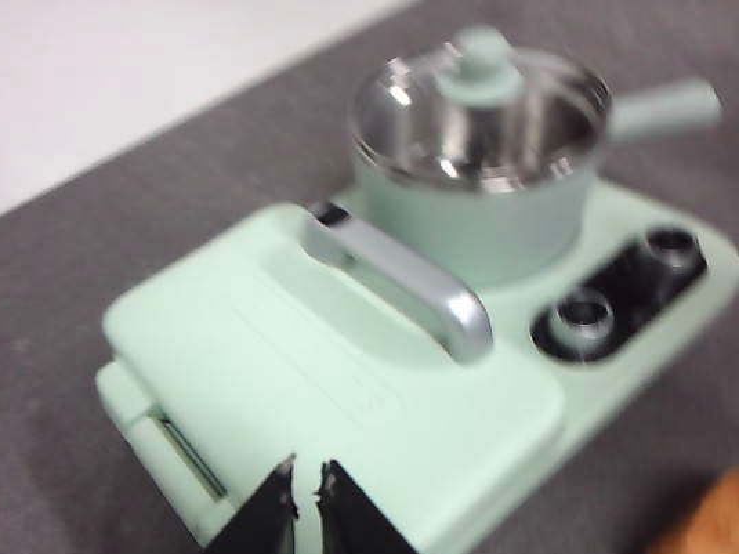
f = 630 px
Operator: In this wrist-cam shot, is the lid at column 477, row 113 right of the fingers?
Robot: Yes
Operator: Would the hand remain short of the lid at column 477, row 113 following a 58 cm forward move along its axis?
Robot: No
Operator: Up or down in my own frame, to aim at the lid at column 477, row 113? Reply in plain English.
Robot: Pointing the TCP at the lid at column 477, row 113 means moving it in the image up.
